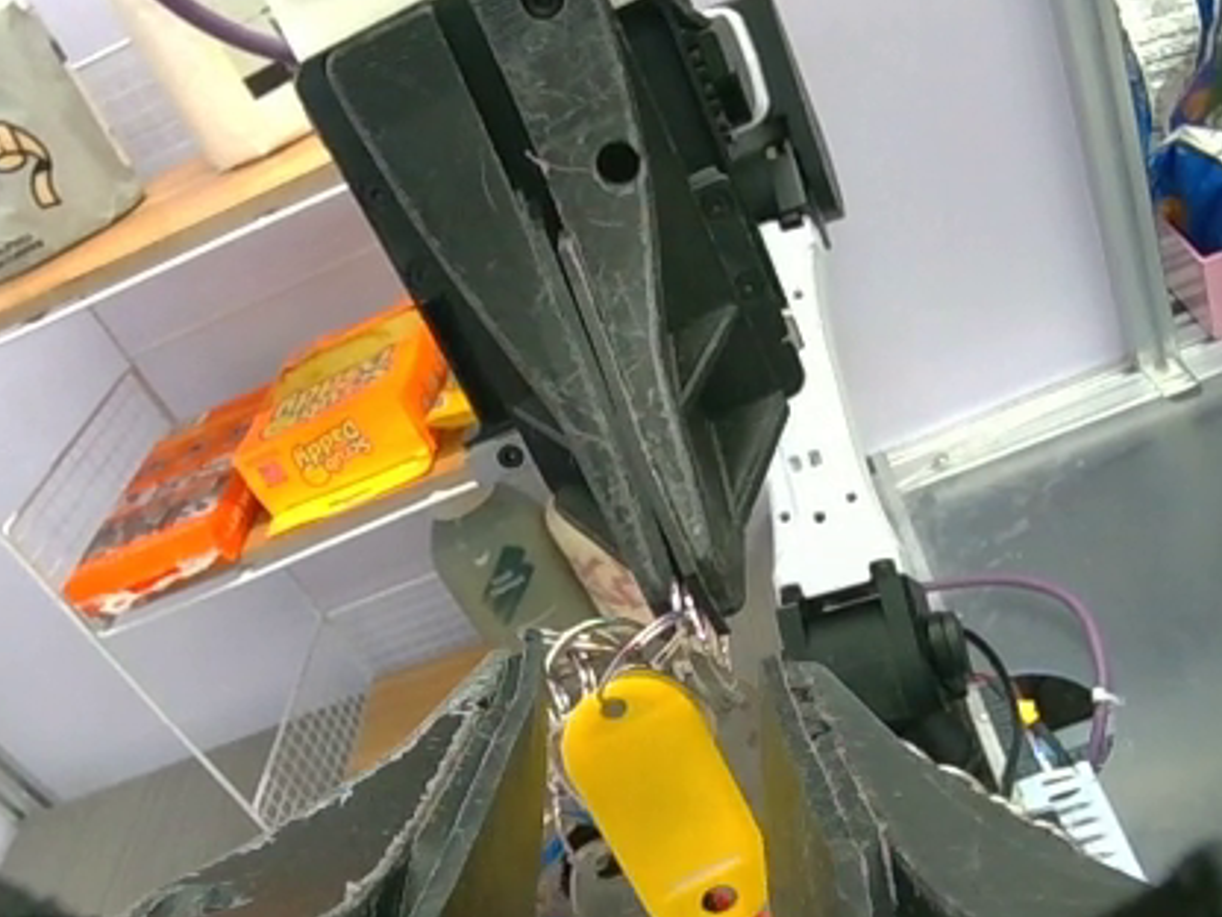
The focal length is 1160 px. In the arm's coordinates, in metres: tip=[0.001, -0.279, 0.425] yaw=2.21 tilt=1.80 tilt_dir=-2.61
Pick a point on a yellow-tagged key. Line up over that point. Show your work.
Yellow-tagged key: at (644, 762)
Going straight down, the gripper lands: below the image
Gap right in the image ~ -0.012 m
Gap up in the image ~ 0.008 m
Image right, in the arm's axes = (cos(yaw), sin(yaw)) = (cos(2.21), sin(2.21)) = (-0.597, 0.803)
Image up, in the arm's axes = (-sin(yaw), cos(yaw)) = (-0.803, -0.597)
Move = gap right * image right + gap up * image up = -0.012 * (-0.597, 0.803) + 0.008 * (-0.803, -0.597) = (0.001, -0.014) m
Goal = tip + move = (0.001, -0.279) + (0.001, -0.014) = (0.002, -0.293) m
Length of the move = sqrt(0.001**2 + (-0.014)**2) = 0.014 m
Lined up to begin with (within 0.02 m)? 0.014 < 0.02, so yes
